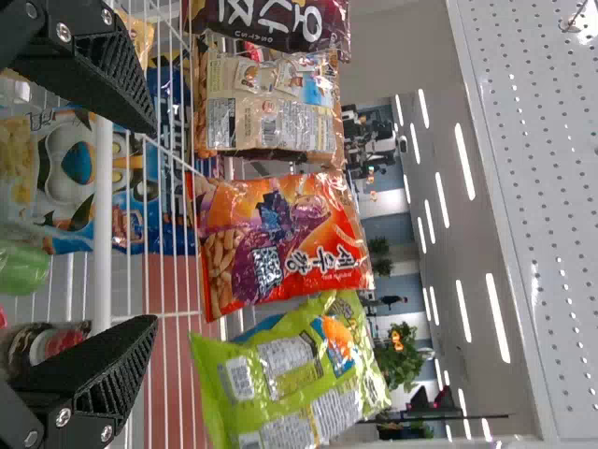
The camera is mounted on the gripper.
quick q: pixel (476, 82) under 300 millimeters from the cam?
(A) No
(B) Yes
A
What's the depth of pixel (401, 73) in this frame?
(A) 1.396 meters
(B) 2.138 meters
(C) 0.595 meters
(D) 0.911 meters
B
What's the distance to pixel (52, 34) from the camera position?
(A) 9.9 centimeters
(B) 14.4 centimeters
A
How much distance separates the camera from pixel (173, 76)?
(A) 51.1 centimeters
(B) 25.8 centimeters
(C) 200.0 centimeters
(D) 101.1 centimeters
A
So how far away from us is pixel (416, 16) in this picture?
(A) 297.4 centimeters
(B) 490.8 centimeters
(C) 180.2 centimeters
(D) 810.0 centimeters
C
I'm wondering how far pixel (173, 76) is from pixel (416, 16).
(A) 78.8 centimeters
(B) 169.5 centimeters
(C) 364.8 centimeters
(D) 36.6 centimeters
B
